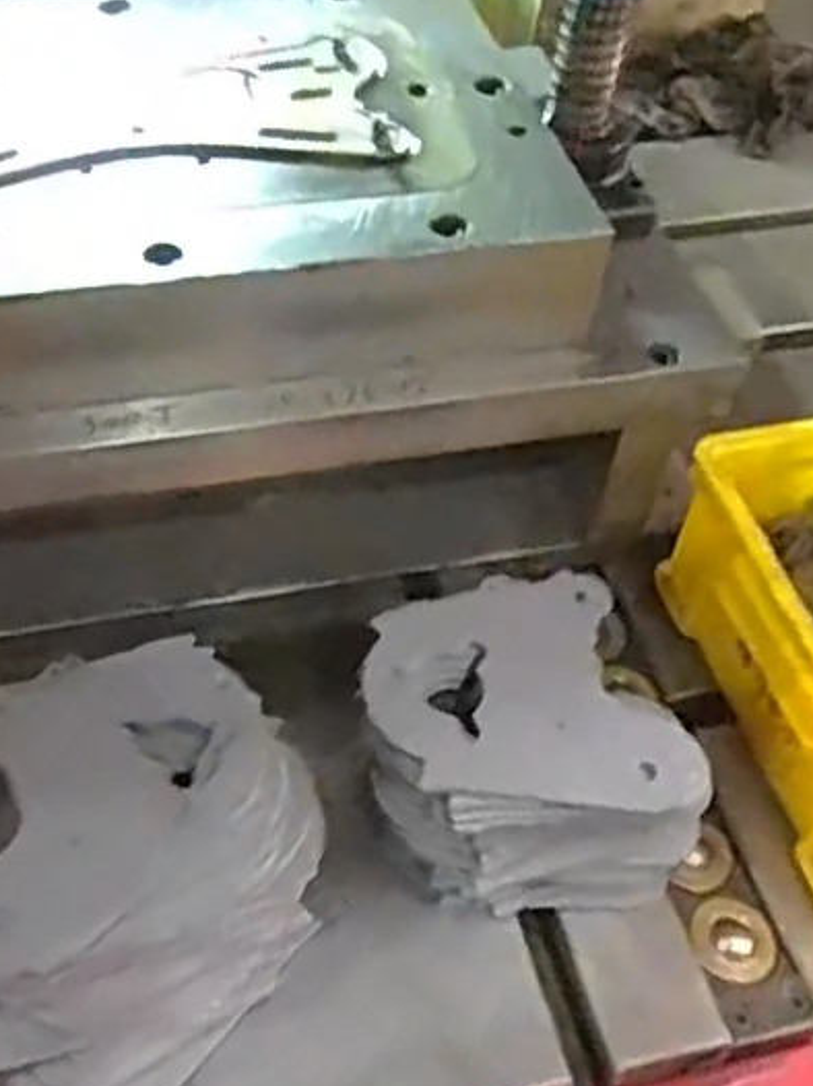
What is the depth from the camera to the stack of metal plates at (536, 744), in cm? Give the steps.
Edges: (365, 746), (701, 746)
Physical size across the line of sight ≈ 17.5 cm
Size in the image = 701 - 365 = 336 px
Focal length ≈ 1180 px
Distance = focal length × physical size / size in the image = 1180 × 17.5 / 336 = 61.5 cm
